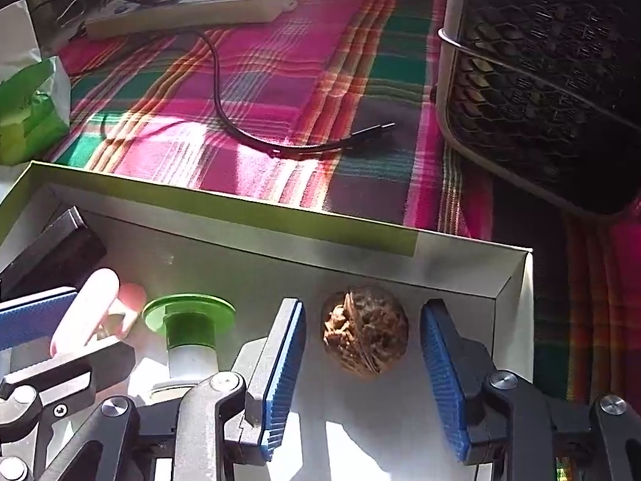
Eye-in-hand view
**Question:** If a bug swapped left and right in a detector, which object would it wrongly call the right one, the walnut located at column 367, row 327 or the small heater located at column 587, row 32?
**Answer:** the walnut

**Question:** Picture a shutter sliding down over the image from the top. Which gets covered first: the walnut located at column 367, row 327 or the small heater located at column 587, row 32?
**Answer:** the small heater

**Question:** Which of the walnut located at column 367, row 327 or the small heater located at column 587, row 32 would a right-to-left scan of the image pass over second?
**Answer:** the walnut

